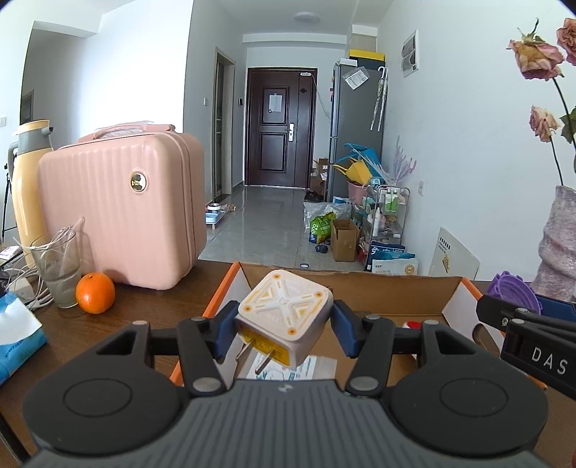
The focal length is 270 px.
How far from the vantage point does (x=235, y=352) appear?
0.903 feet

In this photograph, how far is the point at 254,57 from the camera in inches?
149.56

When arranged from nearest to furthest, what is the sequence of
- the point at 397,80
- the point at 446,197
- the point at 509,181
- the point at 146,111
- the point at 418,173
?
the point at 509,181 → the point at 446,197 → the point at 418,173 → the point at 397,80 → the point at 146,111

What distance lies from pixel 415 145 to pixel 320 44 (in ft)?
10.291

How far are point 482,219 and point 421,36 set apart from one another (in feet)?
4.699

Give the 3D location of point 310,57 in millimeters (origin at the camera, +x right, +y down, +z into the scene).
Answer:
(402, -3025, 3717)

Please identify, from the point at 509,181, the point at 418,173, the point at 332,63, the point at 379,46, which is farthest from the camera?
the point at 332,63

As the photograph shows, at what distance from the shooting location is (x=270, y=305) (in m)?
0.136

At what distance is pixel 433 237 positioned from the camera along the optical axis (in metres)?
1.382

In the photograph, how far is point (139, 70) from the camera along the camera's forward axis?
6.840 ft

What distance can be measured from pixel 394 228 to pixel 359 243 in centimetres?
37.1

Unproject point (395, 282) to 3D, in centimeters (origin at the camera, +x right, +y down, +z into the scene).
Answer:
(14.8, 5.7, 34.4)

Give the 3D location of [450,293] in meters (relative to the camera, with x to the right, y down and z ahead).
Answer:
(0.245, 0.079, 0.344)

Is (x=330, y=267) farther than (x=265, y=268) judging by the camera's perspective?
Yes

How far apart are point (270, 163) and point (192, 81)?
2.372 m

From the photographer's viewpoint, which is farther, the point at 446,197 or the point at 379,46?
the point at 379,46

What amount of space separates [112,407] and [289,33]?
472.4 centimetres

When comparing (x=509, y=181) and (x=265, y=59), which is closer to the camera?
(x=509, y=181)

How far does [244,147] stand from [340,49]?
7.895 ft

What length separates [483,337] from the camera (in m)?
0.252

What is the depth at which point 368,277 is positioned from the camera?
0.344 meters

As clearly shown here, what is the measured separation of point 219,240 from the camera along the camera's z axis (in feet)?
8.234

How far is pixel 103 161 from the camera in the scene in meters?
0.297
